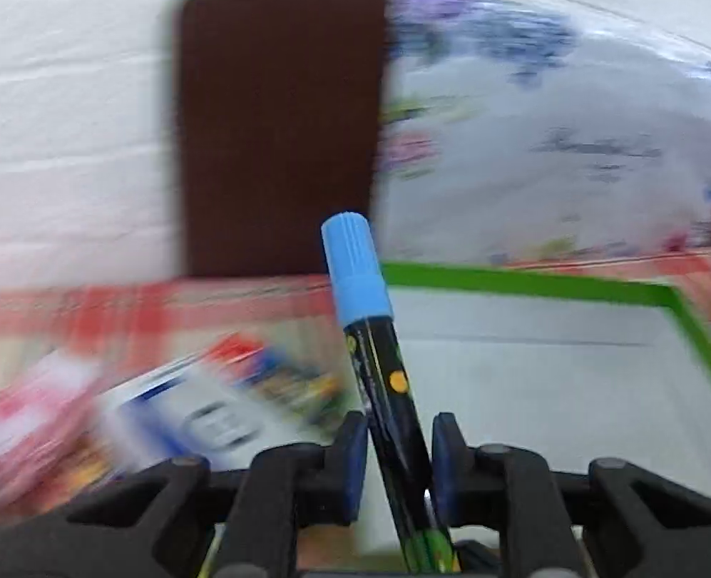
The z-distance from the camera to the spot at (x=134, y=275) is eighteen inches.
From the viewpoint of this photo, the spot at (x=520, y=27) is fifteen inches away.
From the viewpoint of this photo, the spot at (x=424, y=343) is fifteen inches away.
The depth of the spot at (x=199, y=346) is fifteen inches.
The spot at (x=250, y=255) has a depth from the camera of eighteen inches.
